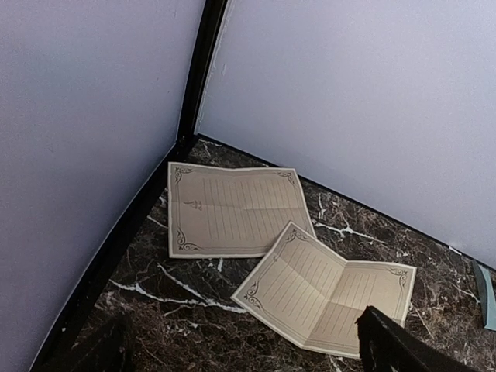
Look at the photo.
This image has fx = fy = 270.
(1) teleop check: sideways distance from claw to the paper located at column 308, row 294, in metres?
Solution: Roughly 0.101 m to the right for the paper located at column 308, row 294.
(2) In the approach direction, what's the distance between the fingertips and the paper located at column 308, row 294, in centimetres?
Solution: 22.2 cm in the pointing direction.
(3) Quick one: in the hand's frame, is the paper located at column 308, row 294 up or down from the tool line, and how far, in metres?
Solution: In the gripper frame, the vertical correction needed to align with the paper located at column 308, row 294 is 0.221 m down.
